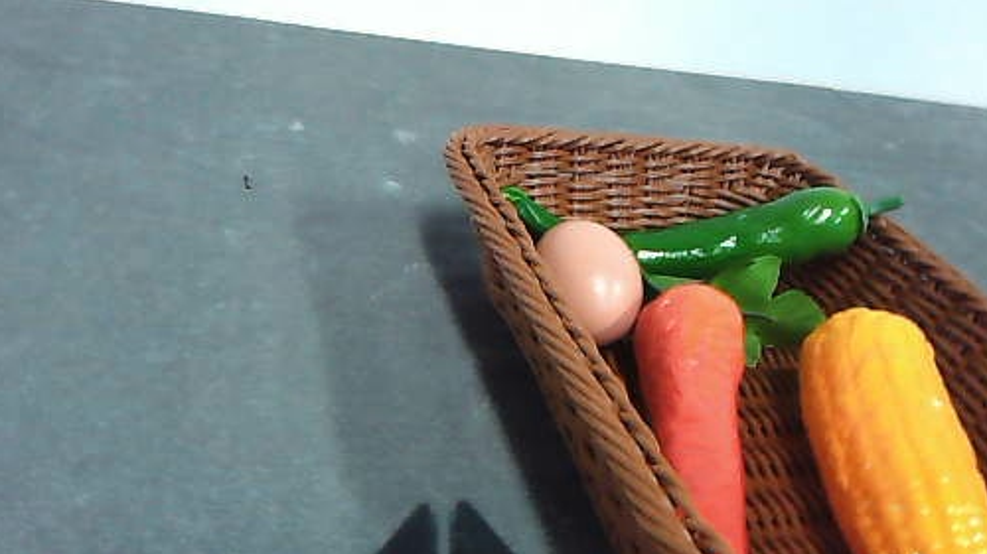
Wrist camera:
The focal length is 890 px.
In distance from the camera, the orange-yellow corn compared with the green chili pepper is closer.
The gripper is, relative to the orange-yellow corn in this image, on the left.
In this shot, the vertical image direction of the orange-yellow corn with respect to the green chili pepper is down.
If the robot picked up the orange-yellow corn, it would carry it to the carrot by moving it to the left in the frame.
